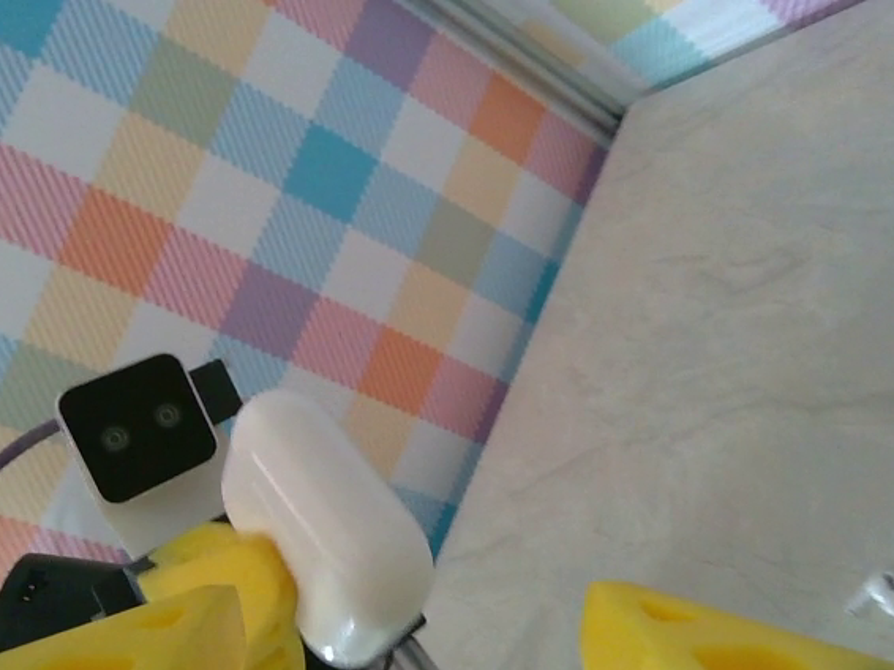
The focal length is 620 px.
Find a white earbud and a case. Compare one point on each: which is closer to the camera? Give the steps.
White earbud: at (880, 593), depth ≈ 32.7 cm
Case: at (329, 522), depth ≈ 12.1 cm
Compare the depths: 12.1 < 32.7
Closer: case
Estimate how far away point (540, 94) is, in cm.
79.8
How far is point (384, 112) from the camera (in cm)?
73.2
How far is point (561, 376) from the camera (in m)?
0.675
